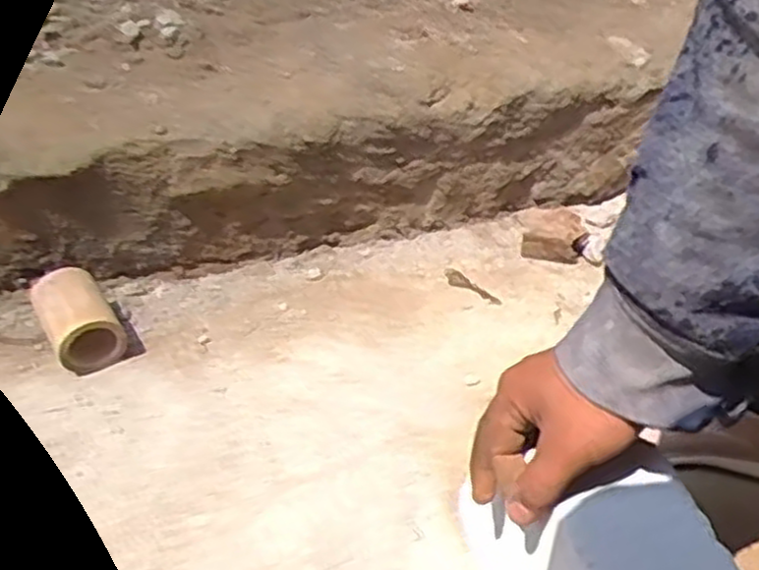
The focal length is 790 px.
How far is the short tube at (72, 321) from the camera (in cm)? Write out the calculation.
Endpoints: (53, 270), (104, 368)
Actual size ≈ 10.7 cm
Size in the image = √((104 - 53)² + (368 - 270)²) = 110 px
Depth = focal length · actual size / size in the image = 790 · 10.7 / 110 = 76.8 cm
